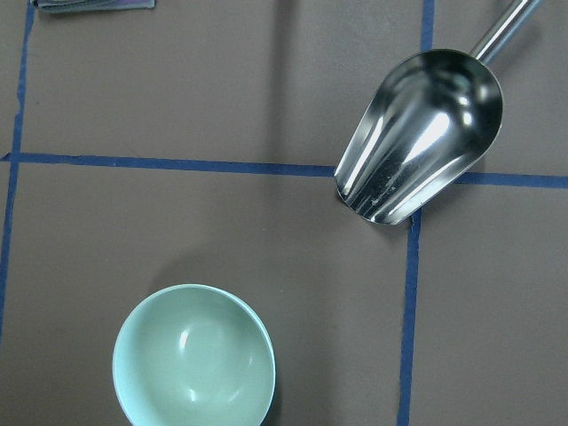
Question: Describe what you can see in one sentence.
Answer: A shiny metal scoop and a pale green, round bowl or cup sit on a grey-brown surface marked with blue lines, with part of another object at the top left edge.

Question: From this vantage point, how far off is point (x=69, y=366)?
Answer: Approx. 16.0 in.

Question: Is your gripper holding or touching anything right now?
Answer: No gripper is visible in the picture, so I can't see it holding or touching anything.

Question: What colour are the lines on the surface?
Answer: The lines are blue.

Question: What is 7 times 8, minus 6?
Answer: It's 50.

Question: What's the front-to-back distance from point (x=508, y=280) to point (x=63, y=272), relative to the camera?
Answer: Approx. 2.7 in.

